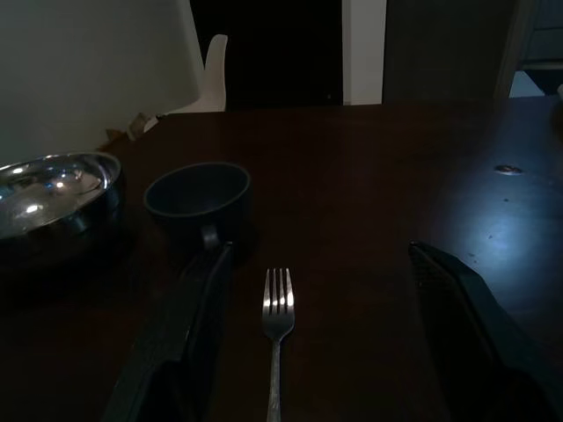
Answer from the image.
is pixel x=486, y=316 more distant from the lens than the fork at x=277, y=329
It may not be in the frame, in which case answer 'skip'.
Nope.
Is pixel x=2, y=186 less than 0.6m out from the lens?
Yep.
